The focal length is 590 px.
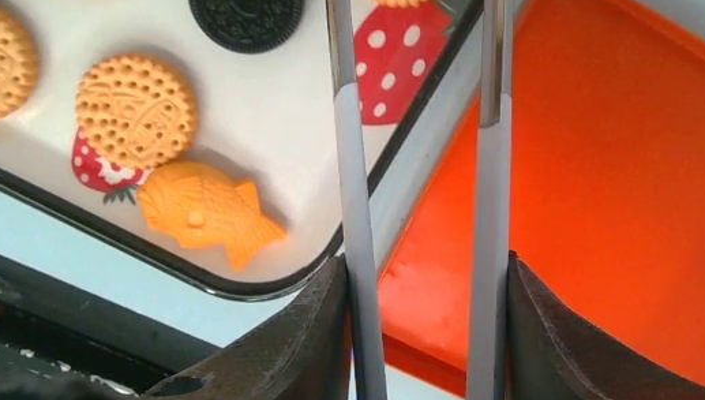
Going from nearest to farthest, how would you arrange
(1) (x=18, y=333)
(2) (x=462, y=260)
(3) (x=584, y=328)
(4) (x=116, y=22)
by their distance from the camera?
(3) (x=584, y=328)
(4) (x=116, y=22)
(2) (x=462, y=260)
(1) (x=18, y=333)

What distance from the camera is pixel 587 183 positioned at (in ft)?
0.891

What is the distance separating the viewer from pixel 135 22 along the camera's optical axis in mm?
260

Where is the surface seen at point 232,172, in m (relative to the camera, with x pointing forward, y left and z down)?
(0.276, 0.053, -0.012)

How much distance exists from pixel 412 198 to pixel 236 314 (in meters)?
0.104

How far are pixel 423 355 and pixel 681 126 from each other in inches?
6.73

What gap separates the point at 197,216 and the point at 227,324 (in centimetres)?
6.5

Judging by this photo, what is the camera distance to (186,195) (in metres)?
0.261

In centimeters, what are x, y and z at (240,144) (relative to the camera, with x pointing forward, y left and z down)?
(27.2, 4.9, -2.5)

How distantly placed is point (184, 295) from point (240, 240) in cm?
4.6

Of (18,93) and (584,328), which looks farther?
(18,93)

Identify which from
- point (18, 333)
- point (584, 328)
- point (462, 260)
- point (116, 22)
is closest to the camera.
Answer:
point (584, 328)

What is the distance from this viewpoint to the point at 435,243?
0.931 feet

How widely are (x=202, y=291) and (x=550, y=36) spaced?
0.658 ft

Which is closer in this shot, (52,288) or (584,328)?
(584,328)

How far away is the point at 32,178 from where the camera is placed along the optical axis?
11.08 inches

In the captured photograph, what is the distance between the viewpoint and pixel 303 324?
102 millimetres

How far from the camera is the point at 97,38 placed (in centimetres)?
26.2

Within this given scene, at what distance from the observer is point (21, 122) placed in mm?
274

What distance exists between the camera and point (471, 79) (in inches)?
10.45

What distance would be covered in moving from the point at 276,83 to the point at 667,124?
0.601 ft

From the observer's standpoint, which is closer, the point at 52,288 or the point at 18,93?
the point at 18,93

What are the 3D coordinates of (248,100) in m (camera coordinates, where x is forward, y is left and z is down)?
(0.266, 0.044, -0.043)
